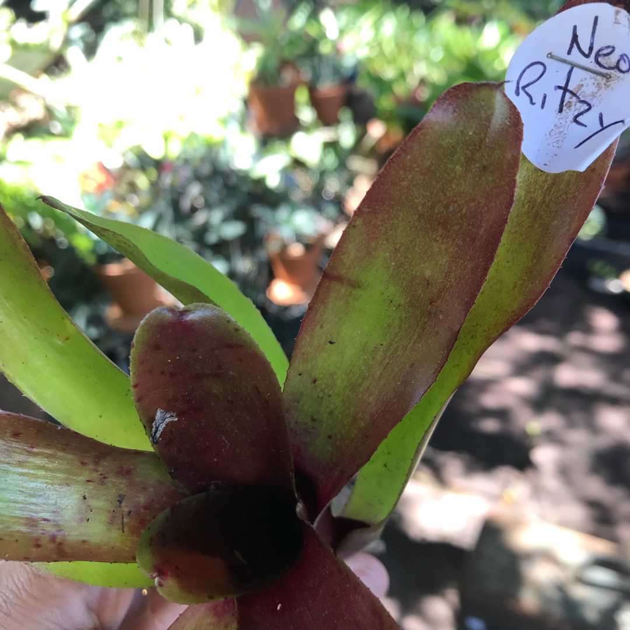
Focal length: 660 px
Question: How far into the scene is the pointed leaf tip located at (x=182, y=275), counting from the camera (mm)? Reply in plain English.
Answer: In this image, the depth of the pointed leaf tip located at (x=182, y=275) is roughly 154mm.

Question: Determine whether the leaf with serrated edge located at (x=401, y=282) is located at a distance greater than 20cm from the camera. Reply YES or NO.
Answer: NO

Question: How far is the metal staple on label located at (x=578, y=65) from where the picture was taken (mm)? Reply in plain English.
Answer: Relative to the camera, the metal staple on label located at (x=578, y=65) sits at a depth of 119mm.

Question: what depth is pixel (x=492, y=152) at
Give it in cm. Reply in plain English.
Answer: Measured from the camera, pixel (x=492, y=152) is 11.9cm away.

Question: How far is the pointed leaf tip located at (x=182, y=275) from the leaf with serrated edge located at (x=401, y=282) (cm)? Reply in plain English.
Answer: The 3D distance between the pointed leaf tip located at (x=182, y=275) and the leaf with serrated edge located at (x=401, y=282) comes to 5.3cm.

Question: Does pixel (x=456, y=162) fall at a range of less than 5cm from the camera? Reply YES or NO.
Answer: NO

